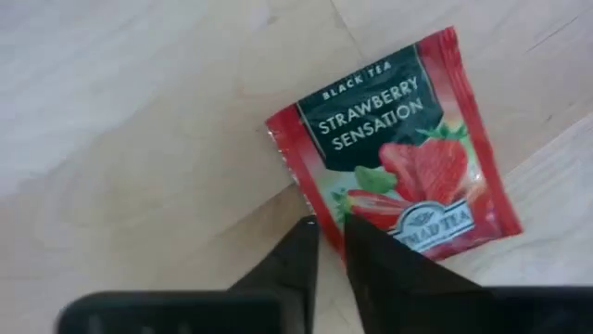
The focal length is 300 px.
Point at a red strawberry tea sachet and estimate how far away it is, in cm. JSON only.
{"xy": [382, 140], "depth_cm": 7.7}
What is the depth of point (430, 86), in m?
0.074
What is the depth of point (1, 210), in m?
0.079
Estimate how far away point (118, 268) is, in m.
0.087
